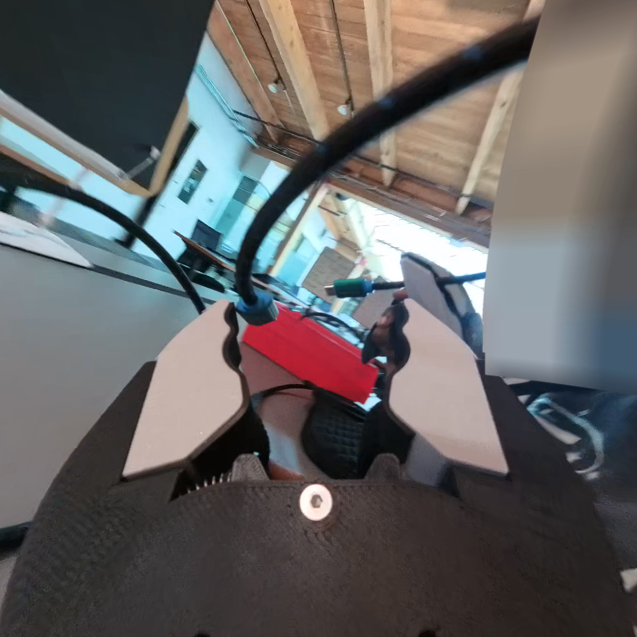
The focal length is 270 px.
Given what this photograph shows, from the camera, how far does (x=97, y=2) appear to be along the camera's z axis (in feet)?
1.220

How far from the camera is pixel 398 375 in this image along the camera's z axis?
0.080 meters

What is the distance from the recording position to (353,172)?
485.2 centimetres

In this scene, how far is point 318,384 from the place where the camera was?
0.529 metres

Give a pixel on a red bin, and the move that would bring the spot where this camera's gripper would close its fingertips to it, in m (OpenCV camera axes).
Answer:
(310,348), offset (-0.015, 0.068, 0.380)

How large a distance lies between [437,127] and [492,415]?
13.607 feet

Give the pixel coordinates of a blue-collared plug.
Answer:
(256, 310)

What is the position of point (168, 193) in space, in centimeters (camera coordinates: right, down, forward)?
(-253.4, -211.0, 450.2)

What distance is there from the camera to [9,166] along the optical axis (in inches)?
45.31

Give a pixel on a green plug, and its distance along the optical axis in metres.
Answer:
(348, 288), 0.221 metres

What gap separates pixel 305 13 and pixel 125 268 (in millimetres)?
3921

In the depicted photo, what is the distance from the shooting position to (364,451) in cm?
28.8

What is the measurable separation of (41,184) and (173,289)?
1.838 feet

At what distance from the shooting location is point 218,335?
98mm

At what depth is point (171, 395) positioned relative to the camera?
0.075m

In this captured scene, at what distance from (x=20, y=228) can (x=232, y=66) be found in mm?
5053

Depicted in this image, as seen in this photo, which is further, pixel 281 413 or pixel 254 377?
pixel 254 377

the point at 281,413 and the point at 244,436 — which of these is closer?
the point at 244,436

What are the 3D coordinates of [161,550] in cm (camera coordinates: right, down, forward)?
(-2.6, 3.8, 4.3)

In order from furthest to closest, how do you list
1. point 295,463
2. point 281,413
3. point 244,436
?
point 281,413 → point 295,463 → point 244,436

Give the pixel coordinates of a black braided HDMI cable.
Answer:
(344, 138)
